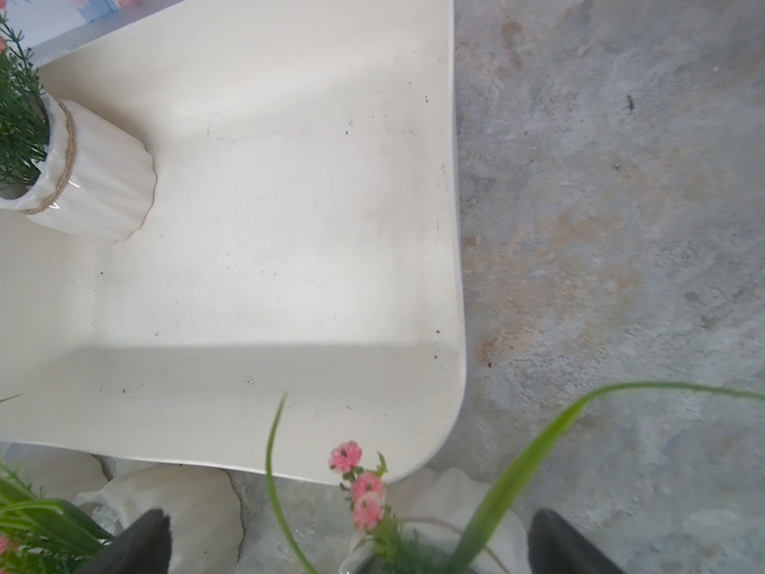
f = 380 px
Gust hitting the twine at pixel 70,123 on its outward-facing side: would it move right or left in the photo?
right
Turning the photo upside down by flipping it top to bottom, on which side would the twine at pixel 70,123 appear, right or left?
left
